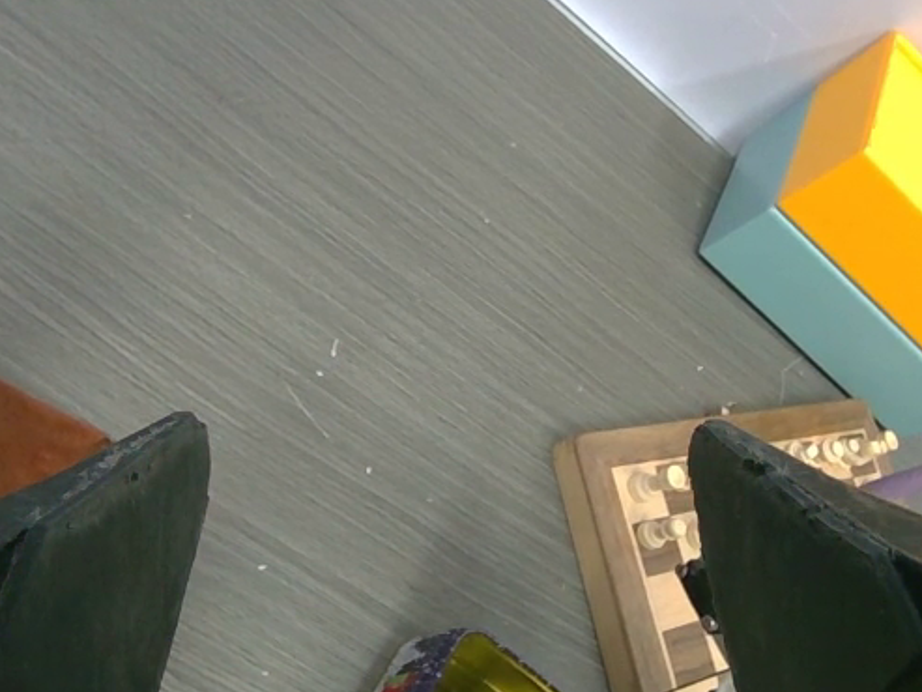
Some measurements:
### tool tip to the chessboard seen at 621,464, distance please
The Euclidean distance from the gripper fingertips to the chessboard seen at 621,464 is 33.0 centimeters.

